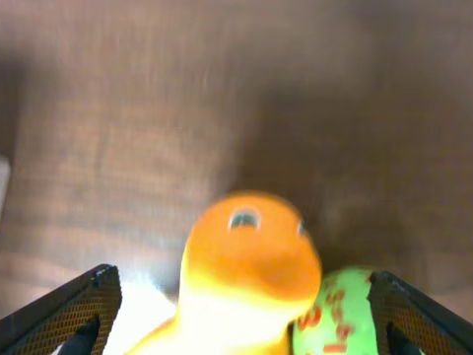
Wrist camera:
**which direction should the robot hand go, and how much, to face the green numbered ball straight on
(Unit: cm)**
3.7cm to the right / 4.0cm down

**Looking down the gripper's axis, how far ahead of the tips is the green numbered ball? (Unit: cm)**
2.0cm

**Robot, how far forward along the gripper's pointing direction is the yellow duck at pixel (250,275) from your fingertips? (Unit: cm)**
2.3cm

